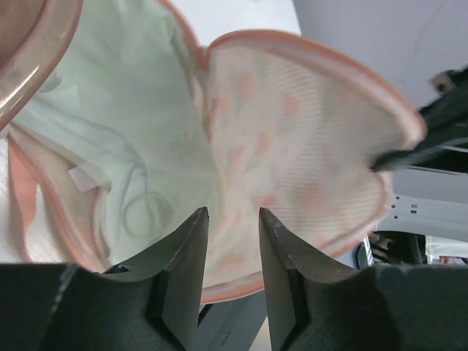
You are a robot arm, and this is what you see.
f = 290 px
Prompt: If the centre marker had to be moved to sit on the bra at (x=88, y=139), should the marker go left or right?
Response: left

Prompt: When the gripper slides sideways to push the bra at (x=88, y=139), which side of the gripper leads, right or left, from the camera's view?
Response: left

